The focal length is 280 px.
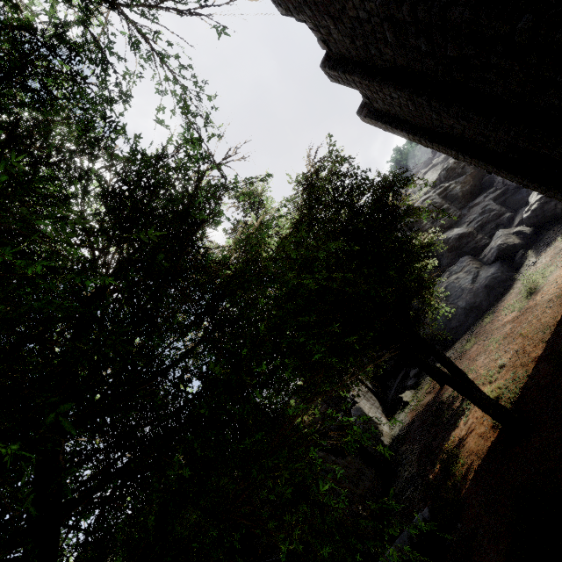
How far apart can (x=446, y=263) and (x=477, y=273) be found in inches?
156

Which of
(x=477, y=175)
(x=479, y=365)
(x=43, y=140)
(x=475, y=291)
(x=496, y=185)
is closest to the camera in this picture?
(x=43, y=140)

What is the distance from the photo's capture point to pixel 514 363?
10.8 metres

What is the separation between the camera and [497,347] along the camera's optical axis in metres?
13.2

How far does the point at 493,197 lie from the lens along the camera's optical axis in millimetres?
23531

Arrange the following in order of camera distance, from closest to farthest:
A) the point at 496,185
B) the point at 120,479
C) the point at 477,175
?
1. the point at 120,479
2. the point at 496,185
3. the point at 477,175

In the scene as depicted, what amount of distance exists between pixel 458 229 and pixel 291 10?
838 inches

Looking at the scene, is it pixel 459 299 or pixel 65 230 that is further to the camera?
pixel 459 299

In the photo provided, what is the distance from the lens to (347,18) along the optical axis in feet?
24.7

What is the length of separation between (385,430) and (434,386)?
438 cm

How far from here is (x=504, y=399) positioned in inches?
380

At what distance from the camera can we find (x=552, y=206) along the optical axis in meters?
17.0

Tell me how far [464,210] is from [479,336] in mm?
13880

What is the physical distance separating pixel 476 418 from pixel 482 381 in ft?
7.01

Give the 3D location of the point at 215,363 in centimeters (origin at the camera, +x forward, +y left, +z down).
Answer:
(303, 71, 89)

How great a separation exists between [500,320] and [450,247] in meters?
9.90

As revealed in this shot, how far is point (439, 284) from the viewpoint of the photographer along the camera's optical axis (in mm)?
22797

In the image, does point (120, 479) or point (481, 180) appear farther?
point (481, 180)

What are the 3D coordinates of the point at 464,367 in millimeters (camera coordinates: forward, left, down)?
(14891, -9702, 4584)

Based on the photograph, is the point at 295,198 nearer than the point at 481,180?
Yes

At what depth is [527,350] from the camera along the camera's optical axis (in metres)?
10.7

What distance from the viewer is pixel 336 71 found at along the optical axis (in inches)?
447

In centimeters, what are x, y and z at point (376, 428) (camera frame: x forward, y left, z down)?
(1800, -610, 942)
